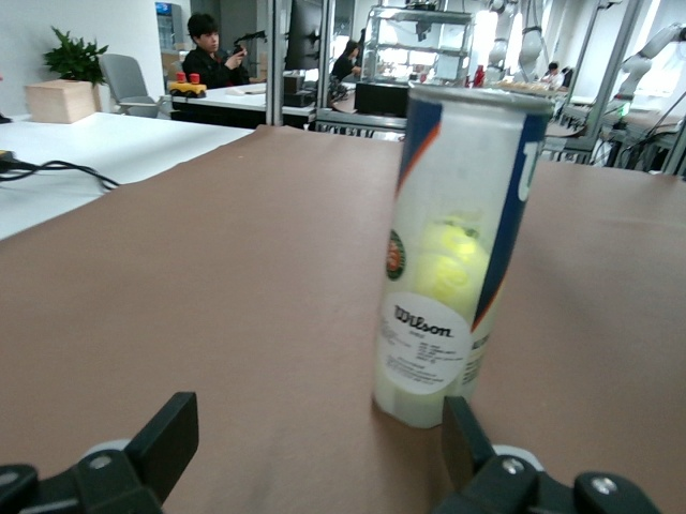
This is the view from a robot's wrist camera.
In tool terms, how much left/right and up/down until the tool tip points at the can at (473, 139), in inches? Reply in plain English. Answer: Slide 2.7 in right and 4.6 in up.
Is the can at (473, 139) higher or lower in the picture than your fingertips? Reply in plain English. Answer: The can at (473, 139) is higher in the picture.
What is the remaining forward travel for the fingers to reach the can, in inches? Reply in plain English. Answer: 1.5 in.
